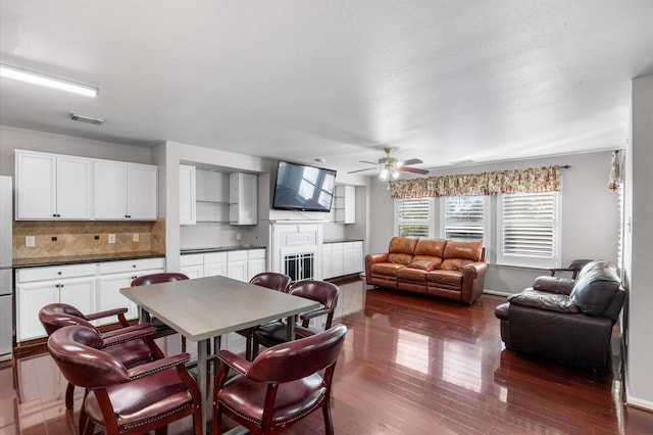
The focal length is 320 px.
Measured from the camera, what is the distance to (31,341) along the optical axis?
11.7ft

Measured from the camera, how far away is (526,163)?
18.4 ft

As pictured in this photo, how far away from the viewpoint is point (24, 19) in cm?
176

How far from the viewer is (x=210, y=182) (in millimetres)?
5637

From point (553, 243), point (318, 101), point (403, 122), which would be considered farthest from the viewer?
point (553, 243)

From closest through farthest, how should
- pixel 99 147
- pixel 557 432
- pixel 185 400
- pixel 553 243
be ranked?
1. pixel 185 400
2. pixel 557 432
3. pixel 99 147
4. pixel 553 243

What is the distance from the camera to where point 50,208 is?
12.6 ft

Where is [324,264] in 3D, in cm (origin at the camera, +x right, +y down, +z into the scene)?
(-3, 102, 691)

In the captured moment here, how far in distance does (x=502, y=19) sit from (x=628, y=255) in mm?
2661

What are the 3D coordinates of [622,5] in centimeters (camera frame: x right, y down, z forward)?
(150, -107, 162)

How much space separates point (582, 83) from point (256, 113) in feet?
9.47

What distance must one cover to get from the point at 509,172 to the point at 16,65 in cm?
647

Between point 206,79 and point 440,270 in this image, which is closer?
point 206,79

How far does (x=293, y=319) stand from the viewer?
235 cm

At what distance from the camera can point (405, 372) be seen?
295 centimetres

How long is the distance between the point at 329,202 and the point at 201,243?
2609mm

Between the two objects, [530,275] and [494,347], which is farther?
[530,275]

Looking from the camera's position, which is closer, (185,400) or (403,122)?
(185,400)

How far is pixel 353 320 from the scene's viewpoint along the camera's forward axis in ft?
14.6

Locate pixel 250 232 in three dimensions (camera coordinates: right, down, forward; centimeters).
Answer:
(-145, 28, 609)

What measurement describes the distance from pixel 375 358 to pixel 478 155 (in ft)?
12.6

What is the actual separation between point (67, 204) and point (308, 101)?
131 inches

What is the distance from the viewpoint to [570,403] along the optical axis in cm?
245
